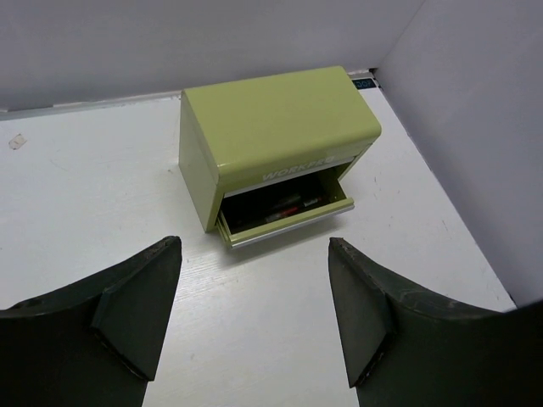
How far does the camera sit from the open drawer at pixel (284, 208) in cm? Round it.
about 62 cm
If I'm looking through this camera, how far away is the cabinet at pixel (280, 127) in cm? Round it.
about 47 cm
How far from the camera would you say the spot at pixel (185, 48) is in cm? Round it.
about 63 cm
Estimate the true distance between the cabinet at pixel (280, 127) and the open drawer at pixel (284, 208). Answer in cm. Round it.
about 19 cm
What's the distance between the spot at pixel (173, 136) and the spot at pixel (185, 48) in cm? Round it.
about 17 cm
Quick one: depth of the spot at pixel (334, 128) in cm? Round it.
about 49 cm
